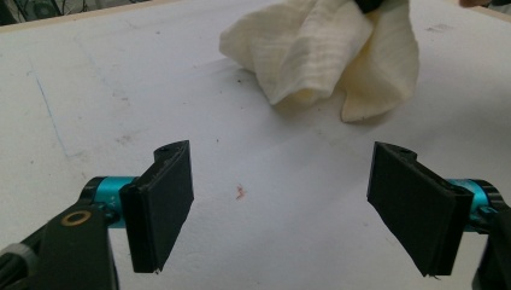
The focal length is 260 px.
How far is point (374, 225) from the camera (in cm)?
17.6
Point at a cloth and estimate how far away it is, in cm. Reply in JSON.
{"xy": [319, 51], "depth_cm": 20.5}
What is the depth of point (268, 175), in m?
0.198
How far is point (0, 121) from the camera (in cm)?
22.1
